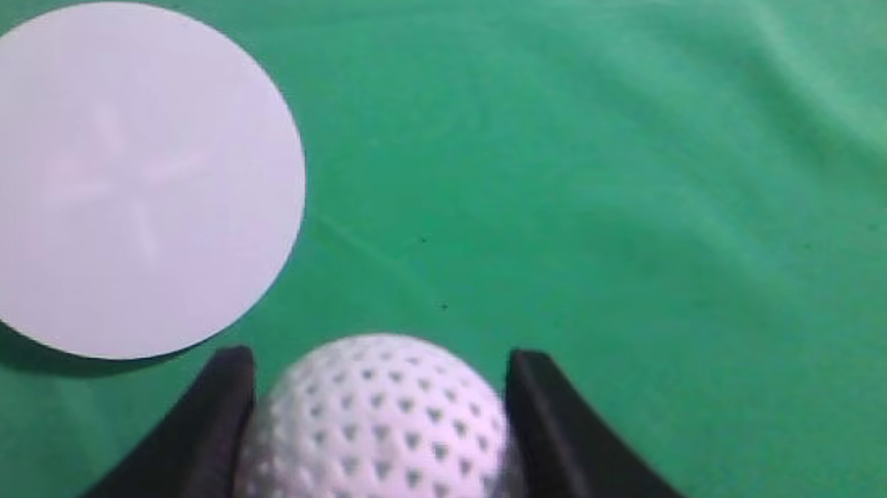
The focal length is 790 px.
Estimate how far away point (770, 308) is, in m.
0.282
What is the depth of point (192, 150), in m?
0.270
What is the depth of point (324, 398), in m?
0.094
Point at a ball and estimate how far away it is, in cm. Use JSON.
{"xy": [379, 482], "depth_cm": 8.8}
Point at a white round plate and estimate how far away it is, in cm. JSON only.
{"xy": [118, 176], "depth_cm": 26.7}
